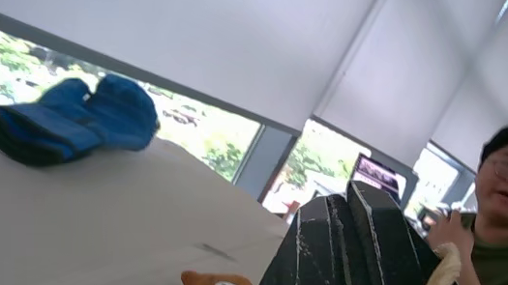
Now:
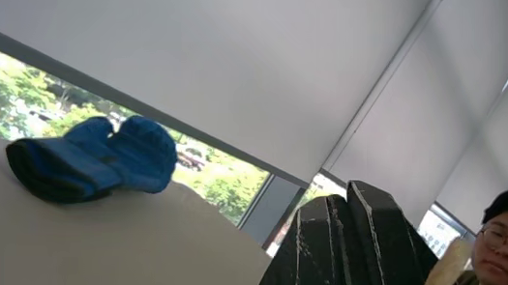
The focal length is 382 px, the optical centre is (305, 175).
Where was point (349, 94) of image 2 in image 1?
[334, 35]
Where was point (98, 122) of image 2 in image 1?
[72, 84]
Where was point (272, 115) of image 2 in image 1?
[255, 63]
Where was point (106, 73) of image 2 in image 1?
[76, 32]
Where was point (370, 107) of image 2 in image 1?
[357, 48]
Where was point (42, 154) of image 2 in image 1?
[17, 120]
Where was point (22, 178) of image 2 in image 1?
[1, 145]
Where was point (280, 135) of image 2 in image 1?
[265, 84]
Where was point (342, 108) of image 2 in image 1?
[327, 51]
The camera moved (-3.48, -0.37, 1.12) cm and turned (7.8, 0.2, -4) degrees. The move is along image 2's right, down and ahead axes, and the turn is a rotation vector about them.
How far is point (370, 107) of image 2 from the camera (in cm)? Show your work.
Same point in image 1: (357, 48)
Lens distortion: small
Without the rotation = (357, 48) rotated by (-7.8, -0.2, 4) degrees = (361, 107)
Parallax in x = 361 - 370 = -9 px, too small to triangulate
Estimated depth ~ 146.6 cm
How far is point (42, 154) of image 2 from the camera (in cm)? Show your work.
Same point in image 1: (17, 120)
Lens distortion: too large to triangulate
Estimated depth ~ 45.6 cm
